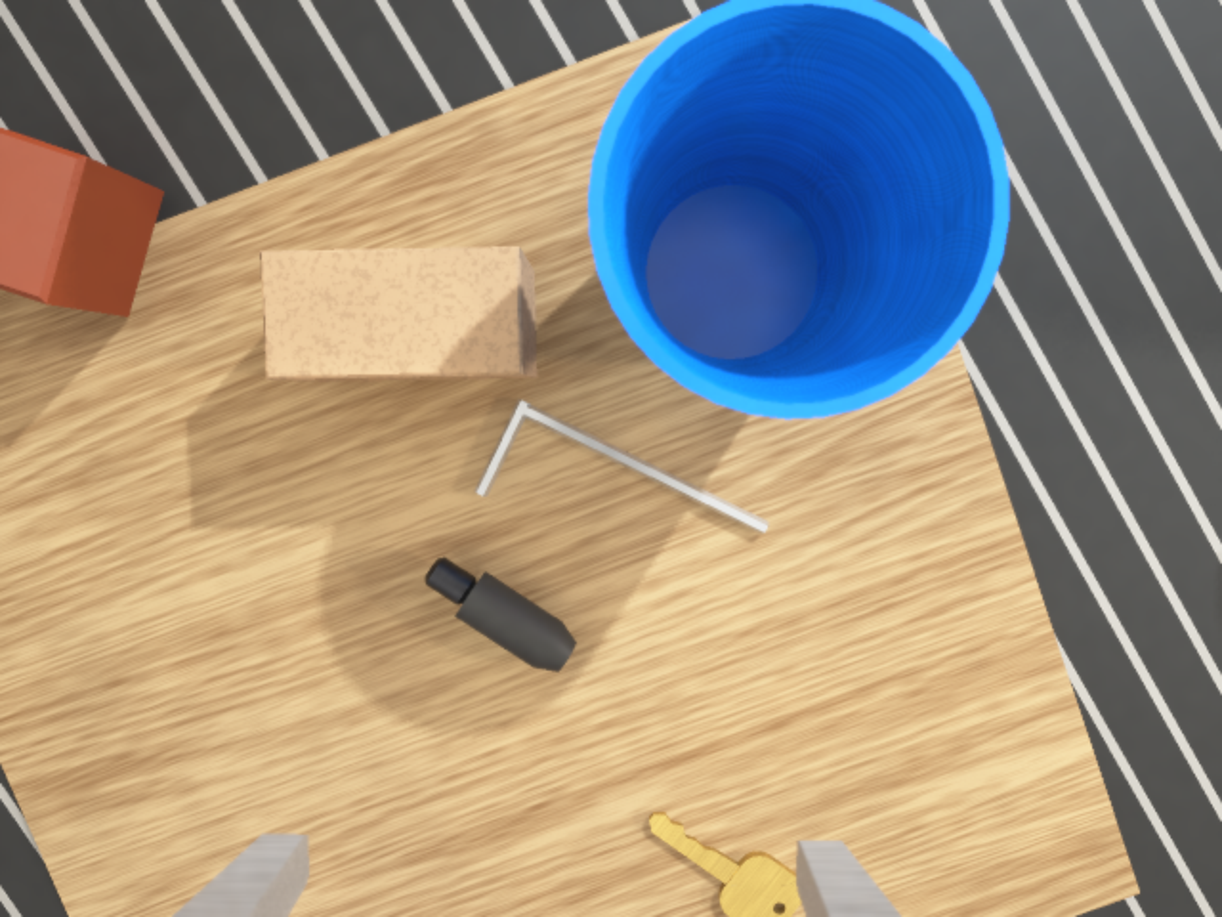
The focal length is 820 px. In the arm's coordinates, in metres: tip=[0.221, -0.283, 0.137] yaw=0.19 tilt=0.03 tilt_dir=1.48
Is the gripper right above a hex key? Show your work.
Hex key: pixel (610, 453)
Where the gripper would land: (579, 639)
Gap right in the image ~ 0.009 m
Gap up in the image ~ 0.059 m
Image right, in the arm's axes = (cos(yaw), sin(yaw)) = (cos(0.19), sin(0.19)) = (0.982, 0.189)
Image up, in the arm's axes = (-sin(yaw), cos(yaw)) = (-0.189, 0.982)
Move = gap right * image right + gap up * image up = 0.009 * (0.982, 0.189) + 0.059 * (-0.189, 0.982) = (-0.002, 0.060) m
Target = tip + move = (0.221, -0.283) + (-0.002, 0.060) = (0.219, -0.223) m
Length of the move = sqrt((-0.002)**2 + 0.060**2) = 0.060 m
Lined up (within 0.02 m)? 0.060 >= 0.02, so no
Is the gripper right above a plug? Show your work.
Plug: pixel (503, 616)
Where the gripper would land: (579, 639)
Gap right in the image ~ -0.021 m
Gap up in the image ~ 0.012 m
Image right, in the arm's axes = (cos(yaw), sin(yaw)) = (cos(0.19), sin(0.19)) = (0.982, 0.189)
Image up, in the arm's axes = (-sin(yaw), cos(yaw)) = (-0.189, 0.982)
Move = gap right * image right + gap up * image up = -0.021 * (0.982, 0.189) + 0.012 * (-0.189, 0.982) = (-0.023, 0.008) m
Target = tip + move = (0.221, -0.283) + (-0.023, 0.008) = (0.198, -0.275) m
Length of the move = sqrt((-0.023)**2 + 0.008**2) = 0.024 m
Lined up (within 0.02 m)? 0.024 >= 0.02, so no
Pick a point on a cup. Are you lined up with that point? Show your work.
Cup: pixel (799, 205)
Where the gripper would land: (579, 639)
Gap right in the image ~ 0.063 m
Gap up in the image ~ 0.132 m
Image right, in the arm's axes = (cos(yaw), sin(yaw)) = (cos(0.19), sin(0.19)) = (0.982, 0.189)
Image up, in the arm's axes = (-sin(yaw), cos(yaw)) = (-0.189, 0.982)
Move = gap right * image right + gap up * image up = 0.063 * (0.982, 0.189) + 0.132 * (-0.189, 0.982) = (0.037, 0.142) m
Target = tip + move = (0.221, -0.283) + (0.037, 0.142) = (0.258, -0.141) m
Length of the move = sqrt(0.037**2 + 0.142**2) = 0.147 m
Lined up (within 0.02 m)? 0.147 >= 0.02, so no
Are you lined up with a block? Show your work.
Block: pixel (71, 228)
Where the gripper would land: (579, 639)
Gap right in the image ~ -0.131 m
Gap up in the image ~ 0.118 m
Image right, in the arm's axes = (cos(yaw), sin(yaw)) = (cos(0.19), sin(0.19)) = (0.982, 0.189)
Image up, in the arm's axes = (-sin(yaw), cos(yaw)) = (-0.189, 0.982)
Move = gap right * image right + gap up * image up = -0.131 * (0.982, 0.189) + 0.118 * (-0.189, 0.982) = (-0.151, 0.091) m
Target = tip + move = (0.221, -0.283) + (-0.151, 0.091) = (0.070, -0.192) m
Length of the move = sqrt((-0.151)**2 + 0.091**2) = 0.176 m
Lined up (within 0.02 m)? 0.176 >= 0.02, so no
